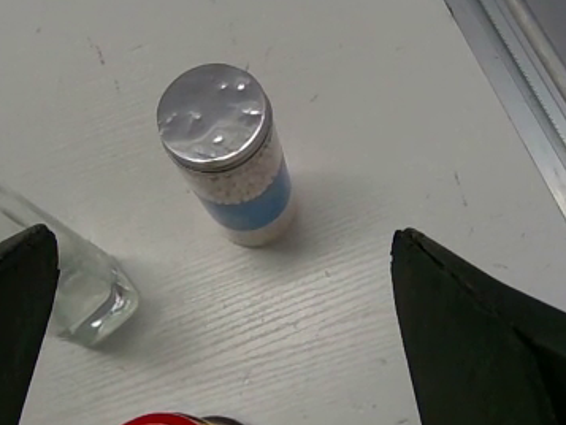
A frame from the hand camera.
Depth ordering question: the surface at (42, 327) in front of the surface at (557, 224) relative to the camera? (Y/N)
Y
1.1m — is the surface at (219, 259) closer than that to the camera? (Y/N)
Y
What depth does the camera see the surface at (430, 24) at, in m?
0.478m
